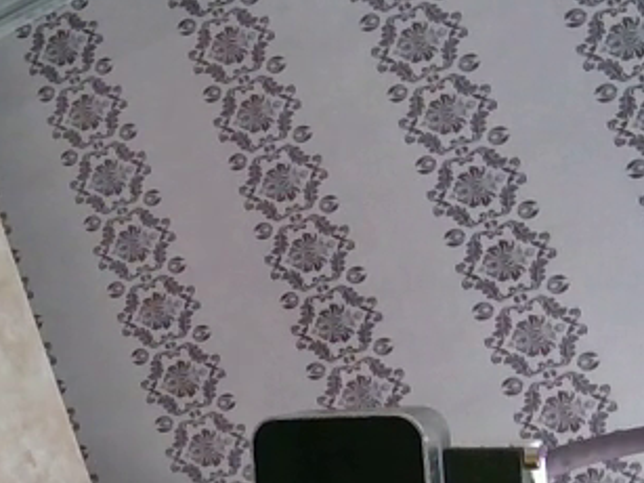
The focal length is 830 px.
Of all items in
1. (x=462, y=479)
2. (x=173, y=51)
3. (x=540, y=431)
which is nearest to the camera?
(x=462, y=479)

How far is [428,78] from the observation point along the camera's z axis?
667mm

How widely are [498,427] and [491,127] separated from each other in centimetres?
22.5

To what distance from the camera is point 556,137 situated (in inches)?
25.74

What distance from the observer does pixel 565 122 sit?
0.65m

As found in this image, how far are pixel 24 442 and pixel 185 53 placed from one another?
0.35 m

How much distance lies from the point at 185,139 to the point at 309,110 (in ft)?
0.34

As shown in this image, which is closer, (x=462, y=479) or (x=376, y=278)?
(x=462, y=479)

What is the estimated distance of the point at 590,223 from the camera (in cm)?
64.5

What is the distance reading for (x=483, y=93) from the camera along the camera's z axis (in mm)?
662

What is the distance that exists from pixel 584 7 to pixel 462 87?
0.329ft

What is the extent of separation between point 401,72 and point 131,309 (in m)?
0.29

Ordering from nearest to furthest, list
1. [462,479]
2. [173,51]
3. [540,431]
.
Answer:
[462,479] → [540,431] → [173,51]

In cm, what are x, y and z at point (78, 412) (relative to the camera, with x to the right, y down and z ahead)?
(-20.5, 14.4, 66.9)

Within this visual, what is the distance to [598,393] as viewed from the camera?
634 mm

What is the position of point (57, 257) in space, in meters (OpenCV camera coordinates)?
(-0.225, 0.012, 0.684)

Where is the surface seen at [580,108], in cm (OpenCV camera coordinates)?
(18.5, -9.5, 65.4)

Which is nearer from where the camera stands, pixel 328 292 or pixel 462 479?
pixel 462 479

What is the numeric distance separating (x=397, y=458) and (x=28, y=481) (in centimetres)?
38.7

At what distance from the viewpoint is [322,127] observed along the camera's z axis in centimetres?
67.3

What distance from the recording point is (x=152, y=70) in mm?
691

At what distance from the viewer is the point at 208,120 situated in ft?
2.24
